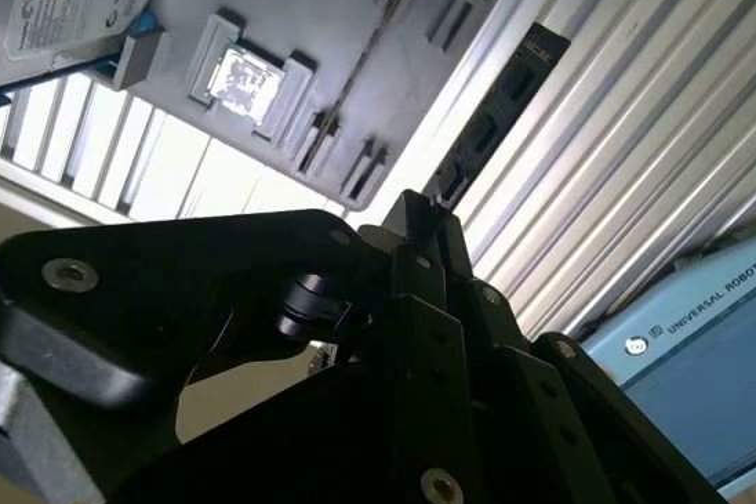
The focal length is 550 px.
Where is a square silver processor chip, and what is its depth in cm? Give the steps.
Pixel: (244, 82)
Opposite edges: (216, 68), (272, 99)
Apparent size = sqrt((272 - 216)**2 + (99 - 68)**2) = 64 px
Physical size ~ 3.6 cm
Distance from the camera = focal length * physical size / apparent size = 550 * 3.6 / 64 = 30.9 cm
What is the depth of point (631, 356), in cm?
40.7
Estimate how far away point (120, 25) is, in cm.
28.9
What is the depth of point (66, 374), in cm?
6.6
